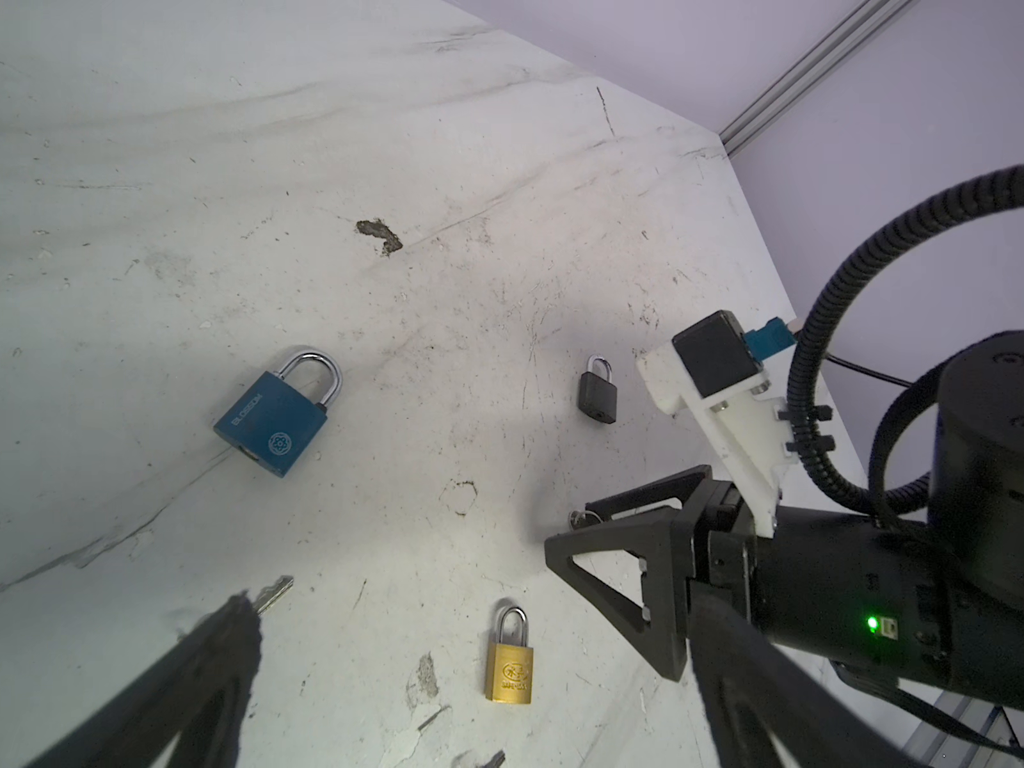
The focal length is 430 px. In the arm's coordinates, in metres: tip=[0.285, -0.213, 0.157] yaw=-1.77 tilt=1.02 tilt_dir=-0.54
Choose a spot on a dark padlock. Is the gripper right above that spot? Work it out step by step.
Dark padlock: pixel (271, 425)
Spot straight below the gripper: (332, 622)
Offset right in the image ≈ -0.043 m
Offset up in the image ≈ 0.078 m
Image right, in the arm's axes = (cos(yaw), sin(yaw)) = (cos(-1.77), sin(-1.77)) = (-0.198, -0.980)
Image up, in the arm's axes = (-sin(yaw), cos(yaw)) = (0.980, -0.198)
Move = offset right × image right + offset up × image up = -0.043 × (-0.198, -0.980) + 0.078 × (0.980, -0.198) = (0.085, 0.027) m
Goal = tip + move = (0.285, -0.213) + (0.085, 0.027) = (0.370, -0.186) m
Distance to move = √(0.085² + 0.027²) = 0.089 m
Lined up (within 0.02 m)? 0.089 ≥ 0.02, so no
